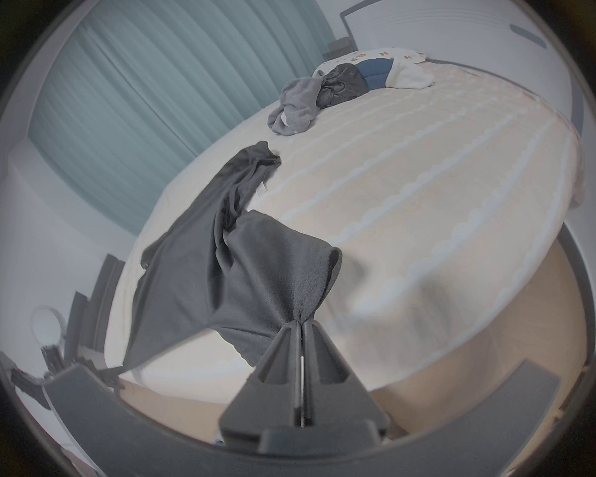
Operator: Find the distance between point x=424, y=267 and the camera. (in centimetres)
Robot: roughly 11.7 centimetres
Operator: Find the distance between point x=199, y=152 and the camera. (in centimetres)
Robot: roughly 132.7 centimetres
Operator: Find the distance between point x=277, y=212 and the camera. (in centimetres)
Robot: roughly 23.8 centimetres
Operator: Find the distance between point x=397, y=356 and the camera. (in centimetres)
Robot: roughly 9.7 centimetres
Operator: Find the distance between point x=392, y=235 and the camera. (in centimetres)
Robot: roughly 14.5 centimetres
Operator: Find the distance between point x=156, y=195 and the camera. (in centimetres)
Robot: roughly 148.7 centimetres
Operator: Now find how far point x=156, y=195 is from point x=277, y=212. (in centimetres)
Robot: roughly 210.3 centimetres
